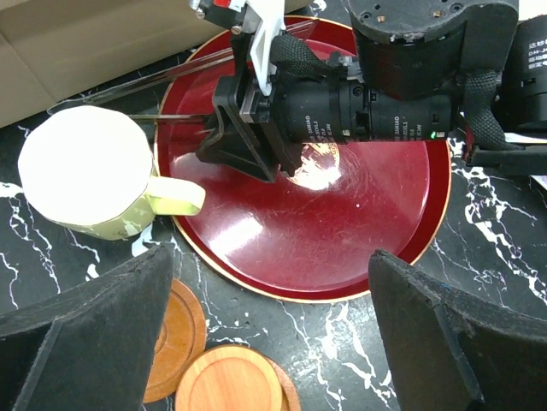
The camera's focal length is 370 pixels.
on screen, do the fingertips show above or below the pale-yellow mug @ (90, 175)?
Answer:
Below.
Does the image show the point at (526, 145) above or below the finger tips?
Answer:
Above.
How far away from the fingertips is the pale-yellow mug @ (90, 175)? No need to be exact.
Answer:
~6 in.
